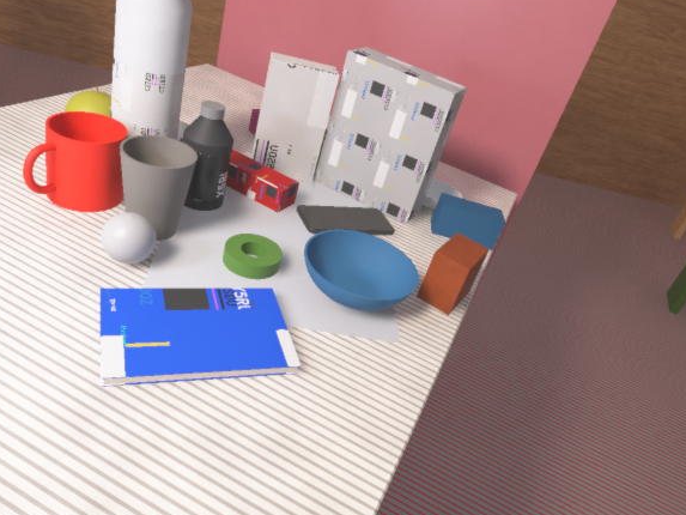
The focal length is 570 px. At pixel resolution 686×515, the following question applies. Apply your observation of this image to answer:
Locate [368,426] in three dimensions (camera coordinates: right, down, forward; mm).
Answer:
(24, 159, 538)

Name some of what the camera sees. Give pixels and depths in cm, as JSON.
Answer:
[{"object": "ball", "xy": [128, 237], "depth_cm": 60.8}, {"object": "block", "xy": [451, 273], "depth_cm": 69.9}]

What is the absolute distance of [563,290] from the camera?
8.486 feet

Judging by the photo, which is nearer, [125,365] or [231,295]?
[125,365]

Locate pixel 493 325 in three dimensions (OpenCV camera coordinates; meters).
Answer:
(0.584, 0.262, 2.208)

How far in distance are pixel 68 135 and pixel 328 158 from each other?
37.4cm

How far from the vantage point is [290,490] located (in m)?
0.46

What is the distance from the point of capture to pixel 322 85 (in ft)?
2.77

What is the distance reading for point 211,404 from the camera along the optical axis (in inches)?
20.18

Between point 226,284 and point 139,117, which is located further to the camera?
point 139,117

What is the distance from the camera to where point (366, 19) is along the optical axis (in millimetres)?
1175

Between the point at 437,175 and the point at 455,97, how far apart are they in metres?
0.32

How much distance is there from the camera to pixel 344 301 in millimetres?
643

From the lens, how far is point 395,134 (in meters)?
0.85

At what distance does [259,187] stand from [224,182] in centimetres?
6.2

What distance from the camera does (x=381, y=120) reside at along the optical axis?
0.85 m

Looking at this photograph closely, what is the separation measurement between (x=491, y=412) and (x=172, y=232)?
4.554 feet

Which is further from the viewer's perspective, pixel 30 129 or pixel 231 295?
pixel 30 129
